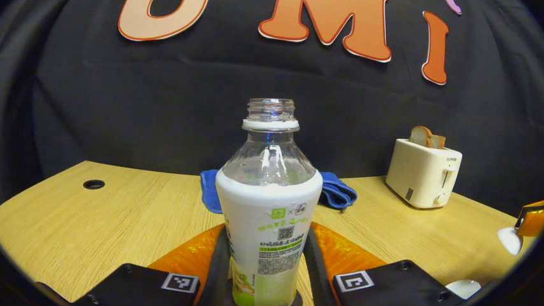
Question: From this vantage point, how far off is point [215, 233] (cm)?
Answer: Roughly 12.1 cm

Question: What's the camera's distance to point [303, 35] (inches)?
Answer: Roughly 14.9 in

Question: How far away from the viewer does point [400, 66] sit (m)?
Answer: Roughly 0.445 m

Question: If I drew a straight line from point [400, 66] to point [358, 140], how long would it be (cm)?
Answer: Roughly 28.0 cm

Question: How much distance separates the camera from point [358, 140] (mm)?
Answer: Roughly 516 mm

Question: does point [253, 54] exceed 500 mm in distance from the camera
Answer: No

